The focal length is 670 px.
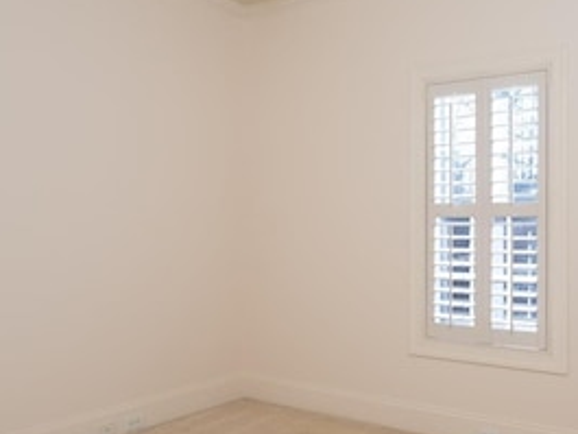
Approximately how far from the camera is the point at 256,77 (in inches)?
194

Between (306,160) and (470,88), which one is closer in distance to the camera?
(470,88)

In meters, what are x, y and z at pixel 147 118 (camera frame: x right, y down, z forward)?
(-0.86, -0.62, 4.37)

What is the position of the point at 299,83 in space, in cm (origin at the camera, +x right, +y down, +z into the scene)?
(10, -92, 465)

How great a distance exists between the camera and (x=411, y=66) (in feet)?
13.3

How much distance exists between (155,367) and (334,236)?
141 centimetres

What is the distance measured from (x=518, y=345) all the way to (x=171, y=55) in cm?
285

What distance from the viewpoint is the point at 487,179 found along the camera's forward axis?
3.69m

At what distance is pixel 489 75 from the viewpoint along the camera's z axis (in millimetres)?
3687

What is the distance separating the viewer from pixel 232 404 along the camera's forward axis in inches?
186

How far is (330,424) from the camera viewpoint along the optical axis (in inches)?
165

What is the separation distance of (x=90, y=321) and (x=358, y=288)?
1.61m

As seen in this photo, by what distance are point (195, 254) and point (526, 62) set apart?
2488 millimetres

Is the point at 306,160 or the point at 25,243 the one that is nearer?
the point at 25,243

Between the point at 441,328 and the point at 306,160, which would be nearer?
the point at 441,328

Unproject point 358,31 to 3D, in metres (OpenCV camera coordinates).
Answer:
(0.47, -1.21, 4.32)

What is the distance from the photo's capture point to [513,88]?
360cm

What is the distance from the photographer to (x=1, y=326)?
3.66 metres

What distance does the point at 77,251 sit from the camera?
400cm

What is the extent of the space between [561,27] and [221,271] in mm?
2769

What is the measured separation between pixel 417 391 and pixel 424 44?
83.2 inches
